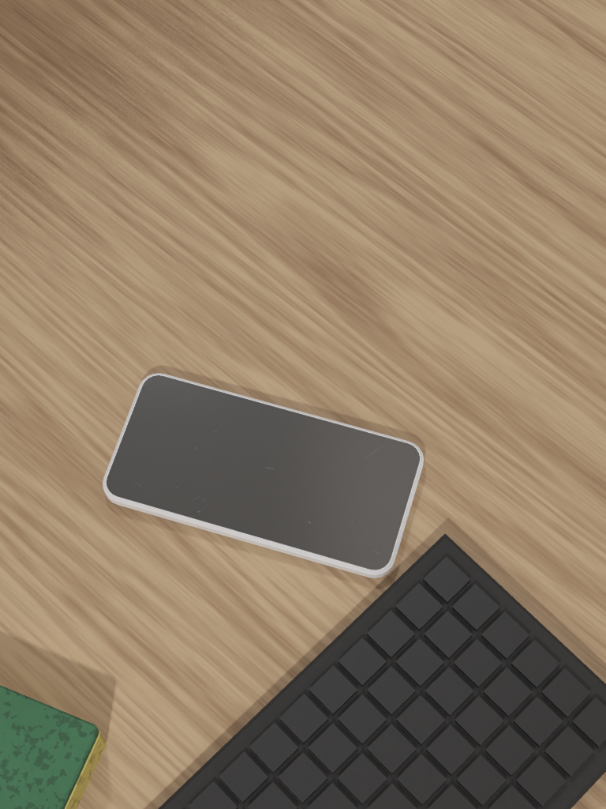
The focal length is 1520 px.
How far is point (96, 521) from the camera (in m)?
0.756
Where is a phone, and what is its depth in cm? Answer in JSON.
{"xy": [265, 475], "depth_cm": 75.6}
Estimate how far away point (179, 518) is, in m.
0.749
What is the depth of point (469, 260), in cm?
81.3
